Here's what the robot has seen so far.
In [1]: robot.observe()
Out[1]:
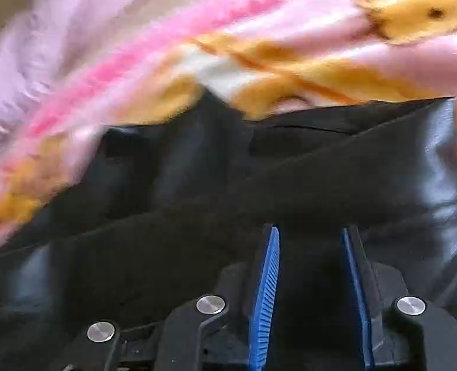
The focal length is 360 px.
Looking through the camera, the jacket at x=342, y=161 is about 15cm away.
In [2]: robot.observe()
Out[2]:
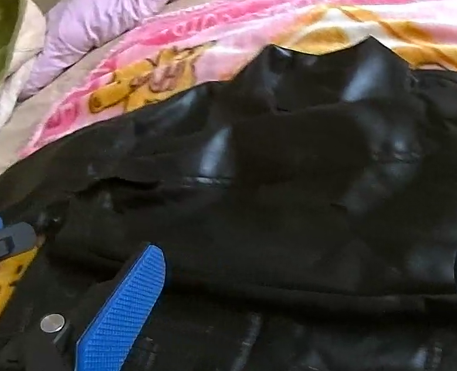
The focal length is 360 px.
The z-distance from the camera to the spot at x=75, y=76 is 80cm.
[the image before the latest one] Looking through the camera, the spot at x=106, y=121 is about 43cm away.
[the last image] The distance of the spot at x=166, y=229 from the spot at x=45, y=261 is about 15cm.
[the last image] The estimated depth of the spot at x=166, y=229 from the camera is 27cm.
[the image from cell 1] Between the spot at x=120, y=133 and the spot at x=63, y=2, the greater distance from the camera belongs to the spot at x=63, y=2.
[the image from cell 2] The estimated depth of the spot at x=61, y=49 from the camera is 82cm.
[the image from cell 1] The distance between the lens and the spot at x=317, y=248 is 14cm.
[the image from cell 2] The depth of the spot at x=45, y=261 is 32cm.
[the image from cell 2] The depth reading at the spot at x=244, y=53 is 48cm.
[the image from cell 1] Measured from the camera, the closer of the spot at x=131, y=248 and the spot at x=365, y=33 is the spot at x=131, y=248.
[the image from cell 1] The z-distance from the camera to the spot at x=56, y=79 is 81cm.
